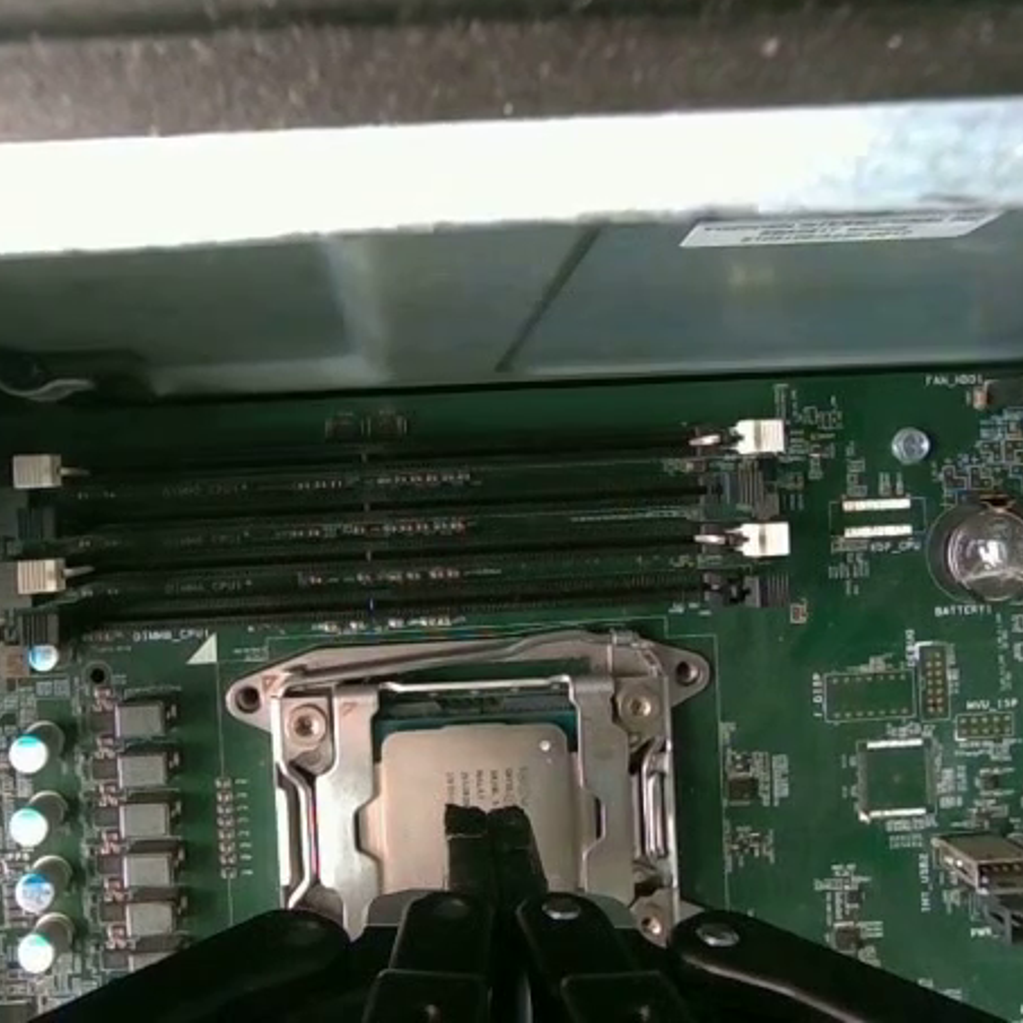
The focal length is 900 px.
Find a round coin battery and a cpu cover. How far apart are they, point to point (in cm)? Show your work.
Round coin battery: pixel (981, 552), depth ≈ 18.9 cm
Cpu cover: pixel (615, 710), depth ≈ 18.6 cm
Offset across the image ≈ 8.5 cm
Depth offset = 18.9 - 18.6 = 0.3 cm
Distance = √(offset across the image² + depth offset²) = √(8.5² + 0.3²) = 8.5 cm
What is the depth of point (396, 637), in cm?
19.0
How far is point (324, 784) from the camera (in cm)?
18.4
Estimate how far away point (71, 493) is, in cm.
18.4
